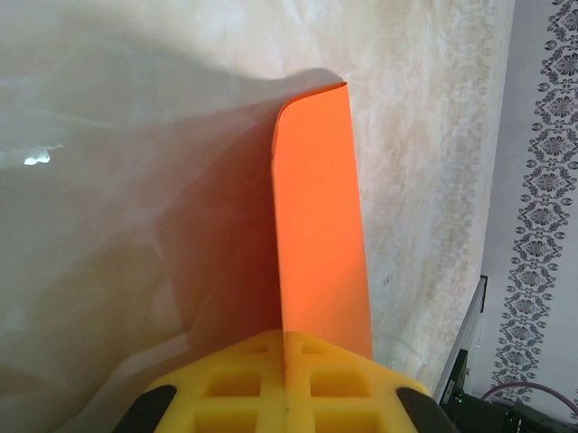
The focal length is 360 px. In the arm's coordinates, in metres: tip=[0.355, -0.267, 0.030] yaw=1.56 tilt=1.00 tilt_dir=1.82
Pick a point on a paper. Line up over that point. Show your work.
Paper: pixel (321, 225)
Where the gripper would land: (246, 333)
Error right in the picture ≈ 0.035 m
Error up in the picture ≈ 0.025 m
Picture right, in the arm's axes = (cos(yaw), sin(yaw)) = (cos(1.56), sin(1.56)) = (0.011, 1.000)
Picture up, in the arm's axes = (-sin(yaw), cos(yaw)) = (-1.000, 0.011)
Move = error right · picture right + error up · picture up = 0.035 · (0.011, 1.000) + 0.025 · (-1.000, 0.011) = (-0.025, 0.035) m
Target = tip + move = (0.355, -0.267) + (-0.025, 0.035) = (0.330, -0.232) m
Length of the move = √((-0.025)² + 0.035²) = 0.043 m
Lined up already (within 0.02 m)? 0.043 ≥ 0.02, so no
